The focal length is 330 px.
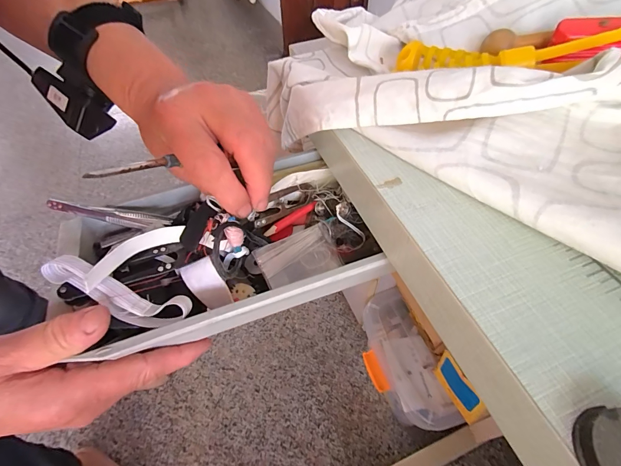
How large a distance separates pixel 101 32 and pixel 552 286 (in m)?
0.343

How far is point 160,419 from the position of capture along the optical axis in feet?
2.543

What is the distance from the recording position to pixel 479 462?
0.713m

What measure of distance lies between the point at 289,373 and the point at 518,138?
786mm

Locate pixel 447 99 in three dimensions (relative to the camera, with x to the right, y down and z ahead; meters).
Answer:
(0.078, -0.076, 0.188)

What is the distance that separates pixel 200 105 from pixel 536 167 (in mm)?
196

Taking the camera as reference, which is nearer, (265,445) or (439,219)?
(439,219)

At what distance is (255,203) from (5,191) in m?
1.478

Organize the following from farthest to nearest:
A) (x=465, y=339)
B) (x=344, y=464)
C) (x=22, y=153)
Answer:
(x=22, y=153)
(x=344, y=464)
(x=465, y=339)

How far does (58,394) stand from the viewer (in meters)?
0.180

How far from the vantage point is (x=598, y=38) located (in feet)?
0.612

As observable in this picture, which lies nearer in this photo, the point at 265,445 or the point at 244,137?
the point at 244,137

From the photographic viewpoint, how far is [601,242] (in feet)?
0.481

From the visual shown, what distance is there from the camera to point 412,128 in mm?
206

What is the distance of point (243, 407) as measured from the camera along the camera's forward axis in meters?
0.787

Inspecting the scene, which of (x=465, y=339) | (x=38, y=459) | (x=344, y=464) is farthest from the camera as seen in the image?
(x=344, y=464)

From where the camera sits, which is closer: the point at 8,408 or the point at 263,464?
the point at 8,408

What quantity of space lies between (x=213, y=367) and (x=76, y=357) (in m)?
0.712

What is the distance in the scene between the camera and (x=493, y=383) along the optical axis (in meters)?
0.147

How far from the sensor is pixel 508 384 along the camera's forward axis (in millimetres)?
138

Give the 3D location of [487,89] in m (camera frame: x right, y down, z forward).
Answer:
(0.095, -0.077, 0.176)

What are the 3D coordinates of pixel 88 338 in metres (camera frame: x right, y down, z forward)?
(-0.127, 0.060, 0.188)

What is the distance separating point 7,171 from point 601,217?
173.2cm
